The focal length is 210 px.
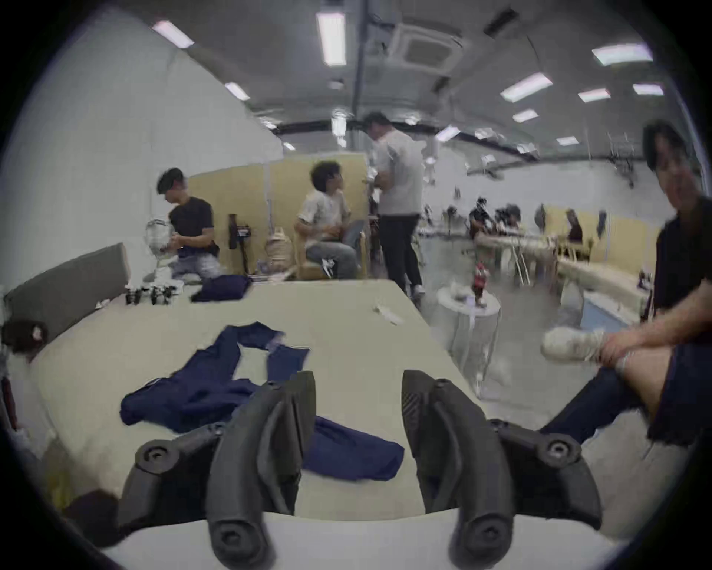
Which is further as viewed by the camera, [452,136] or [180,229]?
[452,136]

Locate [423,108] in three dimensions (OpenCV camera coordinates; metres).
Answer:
(2.204, -5.754, 5.060)

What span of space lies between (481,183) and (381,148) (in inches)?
280.12

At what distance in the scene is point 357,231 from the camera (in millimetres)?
1544

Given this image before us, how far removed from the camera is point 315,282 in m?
1.10

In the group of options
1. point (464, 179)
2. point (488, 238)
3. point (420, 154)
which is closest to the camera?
point (420, 154)

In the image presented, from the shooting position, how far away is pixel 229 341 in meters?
0.53

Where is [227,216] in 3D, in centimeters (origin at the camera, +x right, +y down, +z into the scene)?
(-130.9, -70.2, 183.0)

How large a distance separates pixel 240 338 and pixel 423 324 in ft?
1.96

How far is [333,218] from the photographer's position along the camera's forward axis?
1.62 metres

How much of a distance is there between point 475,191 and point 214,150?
7665 mm

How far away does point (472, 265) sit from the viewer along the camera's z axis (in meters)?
3.39

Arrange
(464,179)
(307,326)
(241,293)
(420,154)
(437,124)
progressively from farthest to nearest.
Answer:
(464,179) → (437,124) → (420,154) → (241,293) → (307,326)

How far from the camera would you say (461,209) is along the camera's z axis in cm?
648.3

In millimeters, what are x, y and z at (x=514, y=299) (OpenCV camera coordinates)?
(1834, 166, 1996)

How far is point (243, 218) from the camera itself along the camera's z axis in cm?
187.5

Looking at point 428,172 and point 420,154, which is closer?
point 420,154

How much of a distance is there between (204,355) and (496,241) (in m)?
4.05

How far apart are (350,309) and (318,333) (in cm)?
20.5

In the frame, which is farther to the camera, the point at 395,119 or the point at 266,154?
the point at 395,119

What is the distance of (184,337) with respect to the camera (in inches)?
22.05

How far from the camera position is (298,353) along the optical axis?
53.4cm

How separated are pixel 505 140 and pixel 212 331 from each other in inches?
386.22
